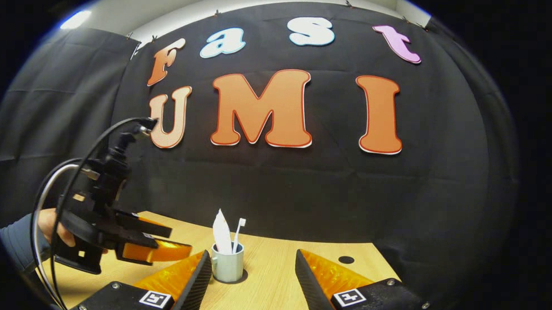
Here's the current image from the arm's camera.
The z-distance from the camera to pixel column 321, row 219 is 565 mm.
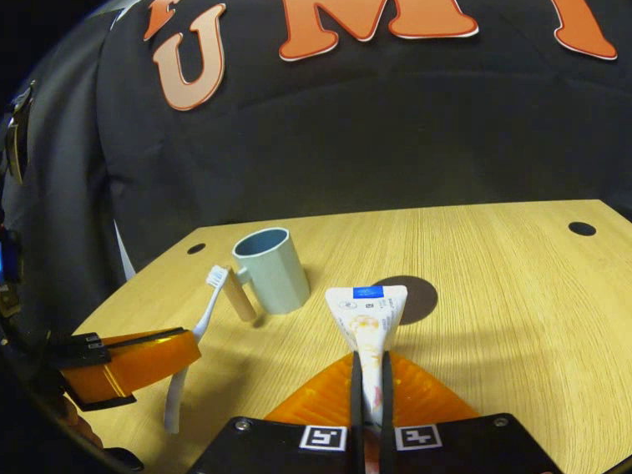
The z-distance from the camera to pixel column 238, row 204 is 691 mm.
